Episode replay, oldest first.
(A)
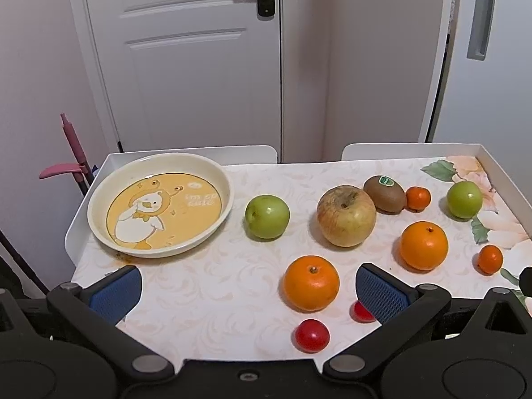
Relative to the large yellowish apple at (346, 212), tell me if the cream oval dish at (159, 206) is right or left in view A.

left

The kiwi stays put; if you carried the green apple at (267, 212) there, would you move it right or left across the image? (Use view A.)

right

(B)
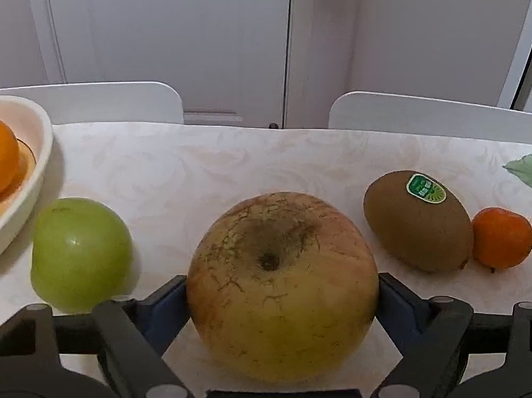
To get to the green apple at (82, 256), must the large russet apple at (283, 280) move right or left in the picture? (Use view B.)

left

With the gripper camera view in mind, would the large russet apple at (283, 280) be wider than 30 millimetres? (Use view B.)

Yes

